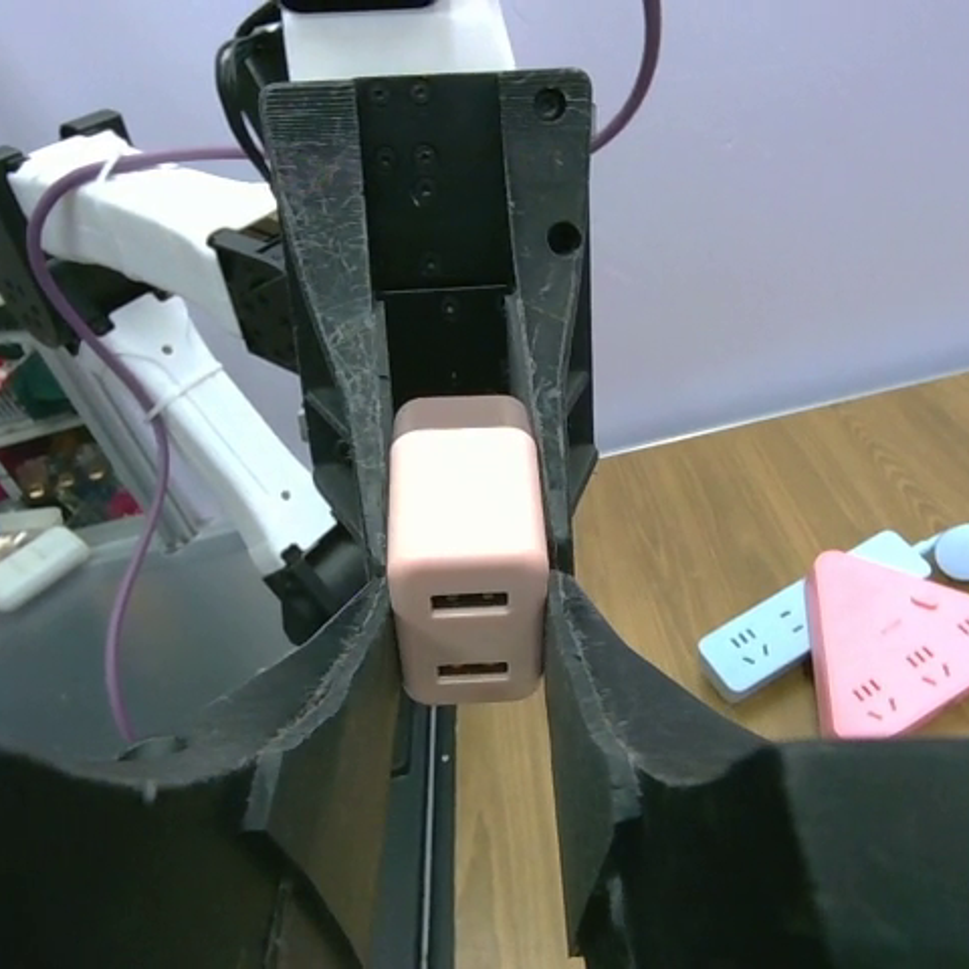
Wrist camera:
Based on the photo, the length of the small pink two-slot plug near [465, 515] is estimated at 5.5 cm.
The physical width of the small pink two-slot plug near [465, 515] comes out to 2.5 cm.
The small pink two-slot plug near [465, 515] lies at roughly 12.9 cm from the camera.
